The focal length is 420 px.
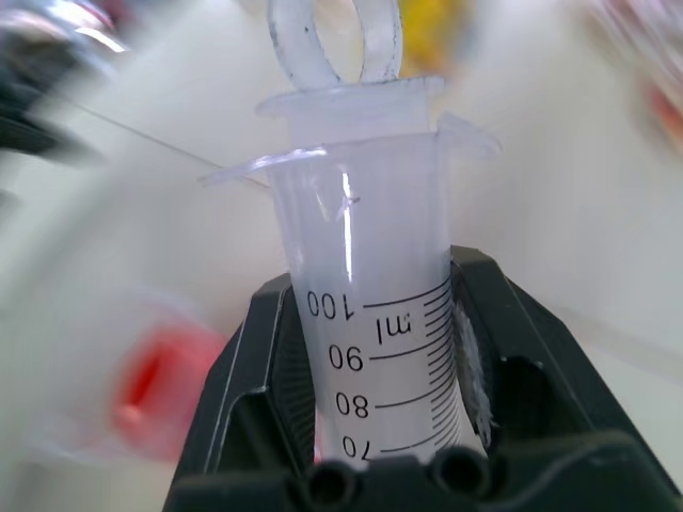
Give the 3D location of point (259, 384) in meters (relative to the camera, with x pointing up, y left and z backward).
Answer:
(-0.019, 0.011, -0.060)

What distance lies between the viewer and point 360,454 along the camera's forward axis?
85mm

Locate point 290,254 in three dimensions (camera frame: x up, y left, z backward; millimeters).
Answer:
(0, 8, -78)

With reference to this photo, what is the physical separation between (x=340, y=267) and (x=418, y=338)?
0.020 m

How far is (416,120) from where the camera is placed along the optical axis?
72 millimetres

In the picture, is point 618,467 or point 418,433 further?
point 418,433

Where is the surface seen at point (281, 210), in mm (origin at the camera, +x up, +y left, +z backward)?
(8, 10, -77)

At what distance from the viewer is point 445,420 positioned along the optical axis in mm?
87

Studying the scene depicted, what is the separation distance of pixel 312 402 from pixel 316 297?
21mm

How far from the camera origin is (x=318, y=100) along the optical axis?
70mm

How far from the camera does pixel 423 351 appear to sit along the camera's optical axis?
3.11 inches

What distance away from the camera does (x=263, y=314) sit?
0.075 metres

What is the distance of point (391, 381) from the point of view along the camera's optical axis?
79 mm

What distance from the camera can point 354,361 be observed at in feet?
0.257

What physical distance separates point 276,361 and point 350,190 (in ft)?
0.098

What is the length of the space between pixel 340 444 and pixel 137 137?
1.753 ft

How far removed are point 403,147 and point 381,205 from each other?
0.033ft

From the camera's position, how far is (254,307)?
0.077 metres

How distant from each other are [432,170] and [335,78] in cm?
2.5

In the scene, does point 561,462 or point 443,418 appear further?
point 443,418
